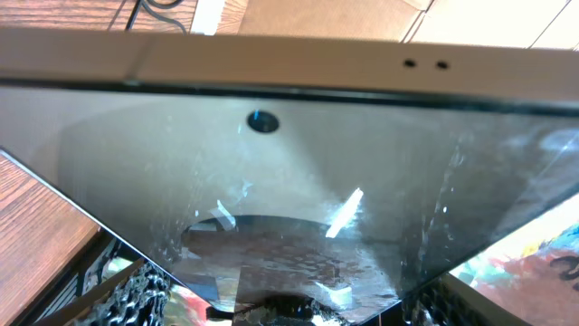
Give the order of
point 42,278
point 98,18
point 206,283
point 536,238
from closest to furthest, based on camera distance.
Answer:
point 206,283 < point 98,18 < point 42,278 < point 536,238

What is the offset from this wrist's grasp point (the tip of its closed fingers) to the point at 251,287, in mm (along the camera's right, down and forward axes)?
(-12, 8, 4)

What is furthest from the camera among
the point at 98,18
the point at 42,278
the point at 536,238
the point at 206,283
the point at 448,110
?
the point at 536,238

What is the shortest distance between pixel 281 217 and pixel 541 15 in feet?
3.508

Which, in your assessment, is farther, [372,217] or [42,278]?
[42,278]

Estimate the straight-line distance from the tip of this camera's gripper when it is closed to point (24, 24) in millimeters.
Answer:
228

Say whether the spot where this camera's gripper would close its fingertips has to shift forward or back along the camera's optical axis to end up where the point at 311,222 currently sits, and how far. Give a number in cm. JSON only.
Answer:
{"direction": "back", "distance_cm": 3.2}

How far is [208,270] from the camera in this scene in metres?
0.090

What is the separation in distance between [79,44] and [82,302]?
0.173ft

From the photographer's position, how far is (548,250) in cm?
120.5

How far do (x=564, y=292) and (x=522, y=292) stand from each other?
6.41 inches

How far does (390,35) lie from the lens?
831 millimetres

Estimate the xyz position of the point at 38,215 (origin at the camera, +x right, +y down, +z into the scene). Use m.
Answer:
(-0.250, 0.052, 0.289)

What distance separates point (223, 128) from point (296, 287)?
70 millimetres

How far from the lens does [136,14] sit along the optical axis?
29.4 cm

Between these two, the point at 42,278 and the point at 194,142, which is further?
the point at 42,278

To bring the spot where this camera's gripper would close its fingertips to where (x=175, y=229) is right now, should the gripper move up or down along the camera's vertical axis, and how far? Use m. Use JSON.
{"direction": "up", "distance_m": 0.018}

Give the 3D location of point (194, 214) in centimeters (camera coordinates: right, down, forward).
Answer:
(-2.1, 1.1, 6.5)

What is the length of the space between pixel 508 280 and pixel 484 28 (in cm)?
111.4

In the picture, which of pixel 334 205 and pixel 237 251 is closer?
pixel 334 205

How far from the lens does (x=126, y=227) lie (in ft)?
0.237

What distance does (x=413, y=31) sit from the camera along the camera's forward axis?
2.695ft

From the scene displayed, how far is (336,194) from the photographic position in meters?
0.055

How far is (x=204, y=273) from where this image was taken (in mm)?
92

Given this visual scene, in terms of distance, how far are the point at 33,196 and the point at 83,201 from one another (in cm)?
28.1

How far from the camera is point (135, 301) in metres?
0.075

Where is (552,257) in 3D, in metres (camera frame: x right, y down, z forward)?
(1.097, 0.394, 1.218)
